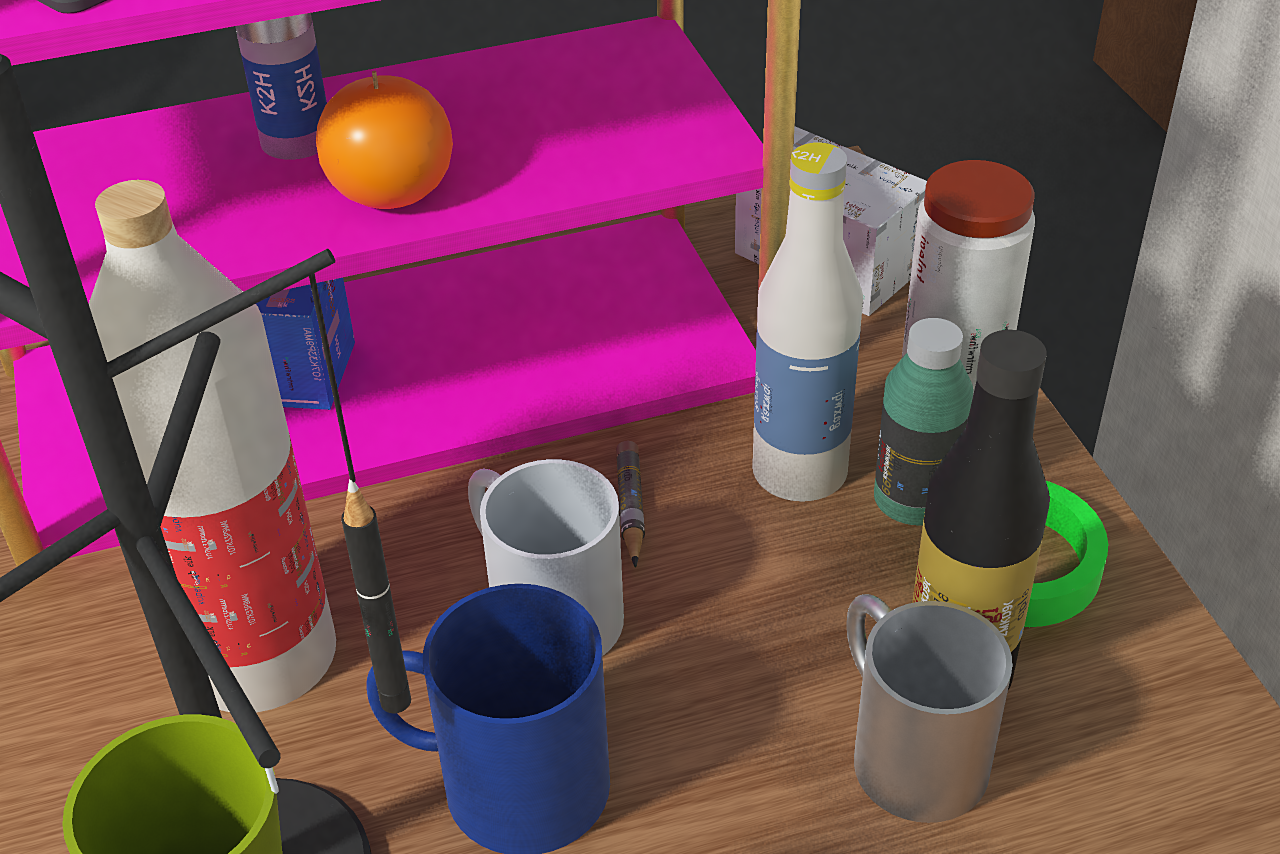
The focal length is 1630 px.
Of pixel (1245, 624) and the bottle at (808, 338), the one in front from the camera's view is the bottle at (808, 338).
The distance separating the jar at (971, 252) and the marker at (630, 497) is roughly 9.9 in.
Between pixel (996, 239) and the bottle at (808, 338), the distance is 5.6 in.
